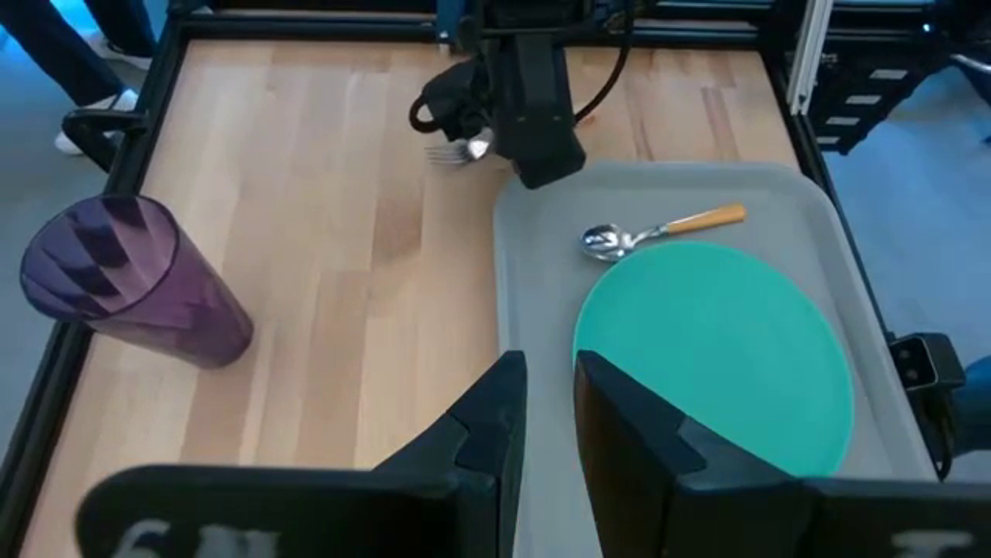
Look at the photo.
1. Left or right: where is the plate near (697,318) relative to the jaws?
I'm going with right.
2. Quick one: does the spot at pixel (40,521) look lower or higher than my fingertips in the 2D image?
The spot at pixel (40,521) is lower in the 2D image.
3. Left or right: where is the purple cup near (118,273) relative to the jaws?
I'm going with left.
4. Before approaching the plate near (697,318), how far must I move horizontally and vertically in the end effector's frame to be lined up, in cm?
Go 17.9 centimetres right and 14.0 centimetres down.
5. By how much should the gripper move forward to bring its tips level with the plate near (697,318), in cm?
Roughly 34.7 centimetres.
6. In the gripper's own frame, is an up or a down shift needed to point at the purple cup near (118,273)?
Move the gripper down.
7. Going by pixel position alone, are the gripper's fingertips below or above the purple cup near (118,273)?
The gripper's fingertips appear below the purple cup near (118,273) in the image.
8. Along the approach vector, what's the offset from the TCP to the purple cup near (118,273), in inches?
9.7 inches in the pointing direction.
